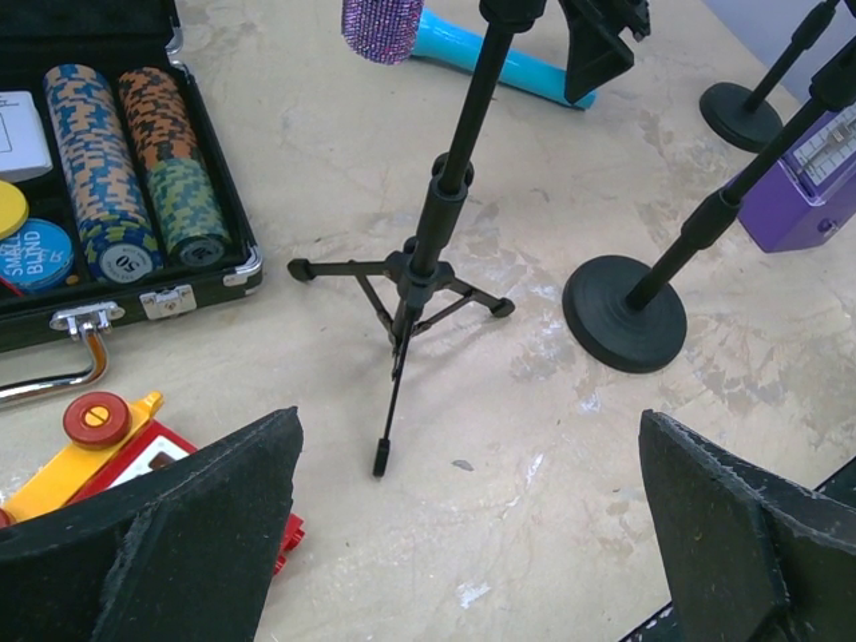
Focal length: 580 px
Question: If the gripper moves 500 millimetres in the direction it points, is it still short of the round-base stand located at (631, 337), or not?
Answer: nope

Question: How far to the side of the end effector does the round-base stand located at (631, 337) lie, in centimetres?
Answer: right 11.4 centimetres

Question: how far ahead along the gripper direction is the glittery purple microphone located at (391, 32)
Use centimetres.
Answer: 21.7 centimetres

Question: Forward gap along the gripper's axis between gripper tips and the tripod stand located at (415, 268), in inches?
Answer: 6.3 inches

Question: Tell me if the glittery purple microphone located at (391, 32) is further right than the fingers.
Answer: nope

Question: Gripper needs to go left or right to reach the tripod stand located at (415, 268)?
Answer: left

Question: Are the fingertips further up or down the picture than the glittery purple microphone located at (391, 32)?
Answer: down

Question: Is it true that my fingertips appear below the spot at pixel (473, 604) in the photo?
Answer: nope

